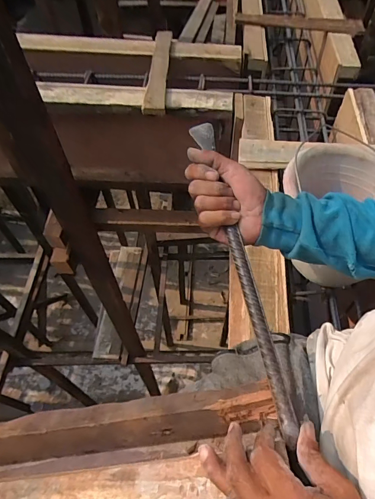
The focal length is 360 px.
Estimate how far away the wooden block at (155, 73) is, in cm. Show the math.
Edge pixels: (160, 31), (153, 114)
True size ≈ 22.0 cm
Size in the image = √((160 - 153)² + (114 - 31)²) = 83 px
Distance from the camera = focal length · true size / size in the image = 360 · 22.0 / 83 = 95.4 cm
